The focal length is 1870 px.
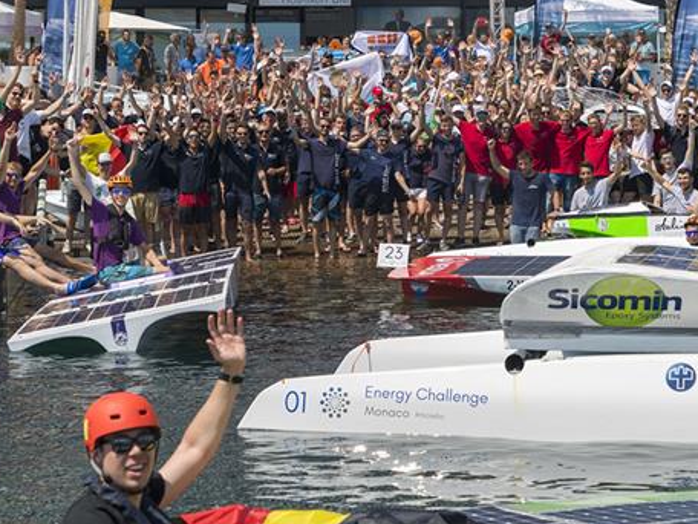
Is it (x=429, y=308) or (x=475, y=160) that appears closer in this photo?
(x=429, y=308)

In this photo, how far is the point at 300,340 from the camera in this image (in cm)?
1856

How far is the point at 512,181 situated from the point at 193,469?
1605 cm

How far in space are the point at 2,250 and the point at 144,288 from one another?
7.66 ft

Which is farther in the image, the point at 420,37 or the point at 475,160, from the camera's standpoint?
the point at 420,37

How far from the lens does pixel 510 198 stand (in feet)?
83.9

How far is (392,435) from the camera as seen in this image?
44.9ft

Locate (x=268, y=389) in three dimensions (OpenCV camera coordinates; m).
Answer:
(-0.61, 0.96, 14.12)

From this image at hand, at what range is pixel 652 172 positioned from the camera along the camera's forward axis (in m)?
23.9

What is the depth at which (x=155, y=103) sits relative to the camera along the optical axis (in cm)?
2470

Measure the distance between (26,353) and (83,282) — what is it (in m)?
1.60

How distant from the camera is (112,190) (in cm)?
1941

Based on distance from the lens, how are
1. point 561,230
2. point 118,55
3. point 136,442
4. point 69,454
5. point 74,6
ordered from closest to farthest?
1. point 136,442
2. point 69,454
3. point 561,230
4. point 74,6
5. point 118,55

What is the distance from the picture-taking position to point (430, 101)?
2727 cm

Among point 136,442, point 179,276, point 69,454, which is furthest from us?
point 179,276

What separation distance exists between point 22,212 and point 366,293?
427 cm

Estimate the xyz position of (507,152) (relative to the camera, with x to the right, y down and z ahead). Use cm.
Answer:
(214, -148, 2511)

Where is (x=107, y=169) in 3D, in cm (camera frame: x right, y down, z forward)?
(-303, -117, 2366)

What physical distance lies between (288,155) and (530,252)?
5017mm

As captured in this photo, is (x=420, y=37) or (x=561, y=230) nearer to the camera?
(x=561, y=230)

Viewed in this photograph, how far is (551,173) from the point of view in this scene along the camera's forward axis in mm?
25097

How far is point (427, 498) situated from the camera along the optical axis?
11843 millimetres

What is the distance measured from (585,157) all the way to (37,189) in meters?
7.28
